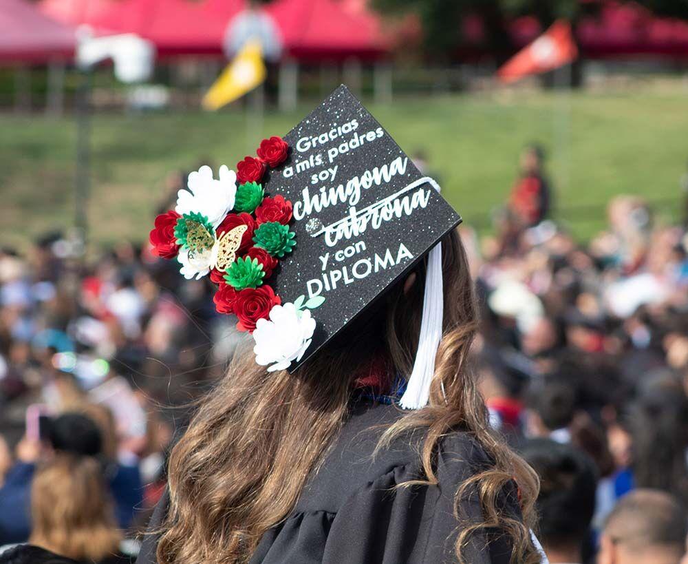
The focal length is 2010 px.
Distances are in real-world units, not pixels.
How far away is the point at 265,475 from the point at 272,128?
50.9 m

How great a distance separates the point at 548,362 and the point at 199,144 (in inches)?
1498

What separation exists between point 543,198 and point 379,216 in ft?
82.4

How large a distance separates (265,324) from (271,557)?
0.43 m

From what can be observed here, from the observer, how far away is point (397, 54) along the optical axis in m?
64.2

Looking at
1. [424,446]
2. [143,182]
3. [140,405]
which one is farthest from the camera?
[143,182]

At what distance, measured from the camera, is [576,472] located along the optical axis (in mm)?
6633

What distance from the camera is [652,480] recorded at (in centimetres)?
878

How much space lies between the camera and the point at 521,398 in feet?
41.1

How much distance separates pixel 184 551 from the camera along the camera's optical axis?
4.00m

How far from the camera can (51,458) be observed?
7.95m

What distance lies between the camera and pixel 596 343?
50.3 feet

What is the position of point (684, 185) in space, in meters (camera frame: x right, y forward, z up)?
(5.38, 31.70, 1.52)

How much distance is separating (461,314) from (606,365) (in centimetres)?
995

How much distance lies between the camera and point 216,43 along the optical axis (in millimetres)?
64437

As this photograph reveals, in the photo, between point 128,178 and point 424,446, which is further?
point 128,178

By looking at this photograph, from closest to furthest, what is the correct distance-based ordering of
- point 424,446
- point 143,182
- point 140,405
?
point 424,446 < point 140,405 < point 143,182

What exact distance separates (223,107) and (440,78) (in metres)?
7.63

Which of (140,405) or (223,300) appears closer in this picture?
(223,300)

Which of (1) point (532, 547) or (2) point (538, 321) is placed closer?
(1) point (532, 547)

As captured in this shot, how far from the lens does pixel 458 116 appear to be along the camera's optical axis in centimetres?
5516

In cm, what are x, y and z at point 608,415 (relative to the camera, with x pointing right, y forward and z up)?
(167, 1269, -84)

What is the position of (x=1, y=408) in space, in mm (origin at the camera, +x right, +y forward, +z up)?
(-2017, 11836, -742)
